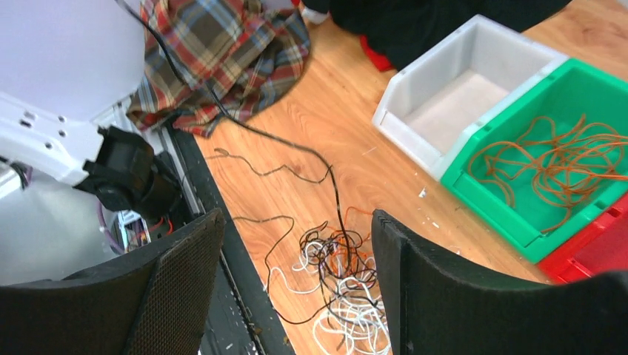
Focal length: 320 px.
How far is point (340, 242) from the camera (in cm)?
38.9
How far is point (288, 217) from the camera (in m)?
0.42
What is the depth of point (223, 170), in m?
0.50
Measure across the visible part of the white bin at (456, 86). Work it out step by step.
True size ≈ 18.7 cm
Edge pixels: (397, 146), (517, 32)
Apparent size = sqrt((517 - 397)^2 + (146 - 32)^2) = 166 px
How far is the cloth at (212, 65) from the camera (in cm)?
53.3
